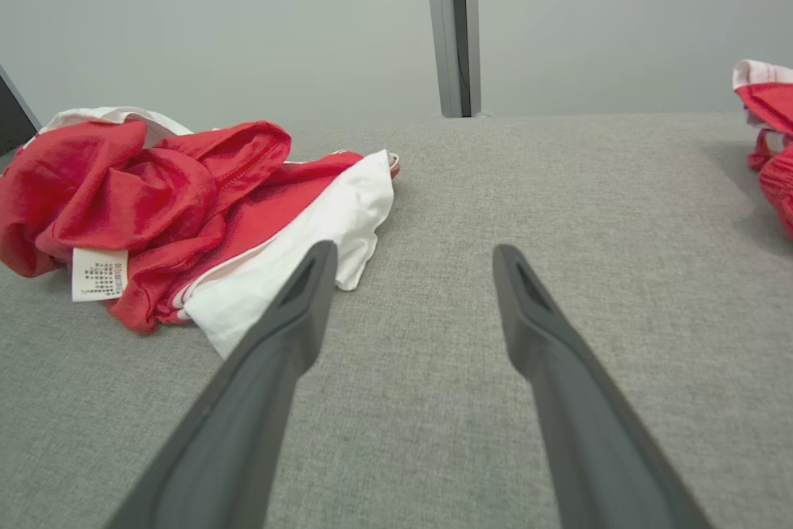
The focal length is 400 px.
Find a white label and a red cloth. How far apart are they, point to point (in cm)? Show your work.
White label: at (98, 264), depth ~ 20.8 cm
Red cloth: at (181, 201), depth ~ 22.7 cm
Offset in the image plane ~ 4.9 cm
Depth offset = 22.7 - 20.8 = 1.9 cm
Distance = sqrt(offset in the image plane**2 + depth offset**2) = sqrt(4.9**2 + 1.9**2) = 5.3 cm
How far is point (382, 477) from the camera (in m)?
0.143
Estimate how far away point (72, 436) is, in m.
0.173
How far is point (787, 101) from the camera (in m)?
0.223
